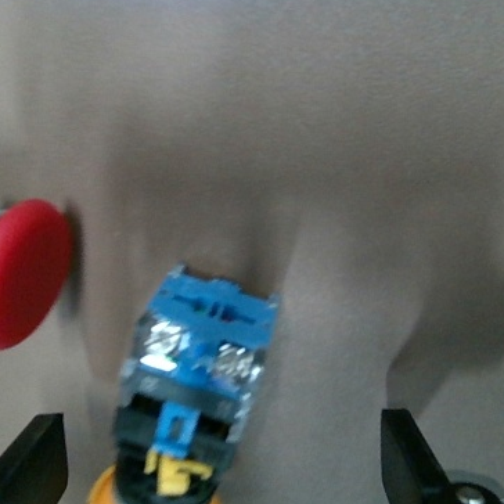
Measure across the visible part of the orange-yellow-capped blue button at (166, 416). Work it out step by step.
Physical span ≈ 2.9 cm
Edges: (119, 403), (240, 438)
Span in the image = √((240 − 119)² + (438 − 403)²) = 126 px
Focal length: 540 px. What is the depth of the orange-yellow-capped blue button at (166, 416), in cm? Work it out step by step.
Depth = focal length × physical span / span in the image = 540 × 2.9 / 126 = 12.4 cm
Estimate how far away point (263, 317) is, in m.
0.132
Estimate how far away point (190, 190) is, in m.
0.138
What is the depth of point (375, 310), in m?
0.142
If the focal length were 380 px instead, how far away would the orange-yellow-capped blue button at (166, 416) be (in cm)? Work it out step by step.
Depth = focal length × physical span / span in the image = 380 × 2.9 / 126 = 8.7 cm
